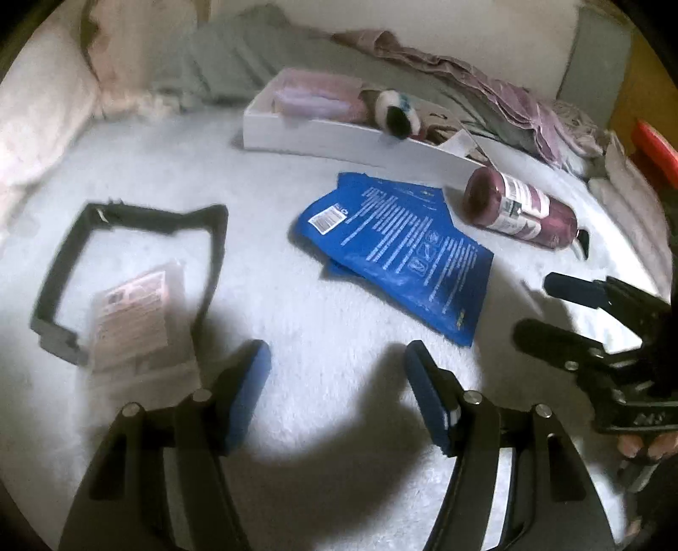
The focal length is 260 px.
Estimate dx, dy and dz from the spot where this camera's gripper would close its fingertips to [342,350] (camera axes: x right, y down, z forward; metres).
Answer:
(0.003, -0.001, -0.009)

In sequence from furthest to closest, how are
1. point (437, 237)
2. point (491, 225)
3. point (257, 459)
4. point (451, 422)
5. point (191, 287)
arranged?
point (491, 225) > point (437, 237) > point (191, 287) > point (257, 459) > point (451, 422)

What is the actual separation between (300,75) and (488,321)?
38.7 centimetres

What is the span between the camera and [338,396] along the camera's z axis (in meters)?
0.107

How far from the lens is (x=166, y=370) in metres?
0.084

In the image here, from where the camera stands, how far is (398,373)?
0.386 feet

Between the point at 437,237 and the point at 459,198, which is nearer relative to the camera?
the point at 437,237

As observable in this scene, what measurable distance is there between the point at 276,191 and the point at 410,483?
20.2cm

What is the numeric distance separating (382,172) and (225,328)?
192 millimetres

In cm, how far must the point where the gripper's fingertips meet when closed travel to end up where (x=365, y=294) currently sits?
3.4

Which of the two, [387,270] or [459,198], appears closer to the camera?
[387,270]

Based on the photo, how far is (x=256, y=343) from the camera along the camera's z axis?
0.108 metres

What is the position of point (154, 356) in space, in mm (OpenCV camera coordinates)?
(-77, 32, 87)

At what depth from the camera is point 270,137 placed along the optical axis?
0.207 meters

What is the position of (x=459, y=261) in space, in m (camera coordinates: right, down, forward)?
(0.083, -0.013, 0.162)

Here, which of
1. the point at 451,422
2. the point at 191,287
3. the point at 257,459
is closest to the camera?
the point at 451,422

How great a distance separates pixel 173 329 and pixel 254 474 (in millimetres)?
70

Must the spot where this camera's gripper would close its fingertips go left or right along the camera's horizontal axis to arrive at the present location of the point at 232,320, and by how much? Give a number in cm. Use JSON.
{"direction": "left", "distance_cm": 5.1}

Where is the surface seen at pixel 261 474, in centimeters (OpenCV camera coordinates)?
(-3.0, 7.8, 8.1)

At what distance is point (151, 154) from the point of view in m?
0.209

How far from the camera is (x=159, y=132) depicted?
0.245 meters

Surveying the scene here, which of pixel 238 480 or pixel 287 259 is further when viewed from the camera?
pixel 287 259

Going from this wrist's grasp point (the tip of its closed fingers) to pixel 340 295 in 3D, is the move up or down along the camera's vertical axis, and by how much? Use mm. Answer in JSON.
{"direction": "up", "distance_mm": 26}

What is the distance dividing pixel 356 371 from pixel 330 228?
0.085 m

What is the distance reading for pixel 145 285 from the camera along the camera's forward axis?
0.365ft

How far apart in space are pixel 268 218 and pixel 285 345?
0.293 ft

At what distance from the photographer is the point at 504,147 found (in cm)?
42.2
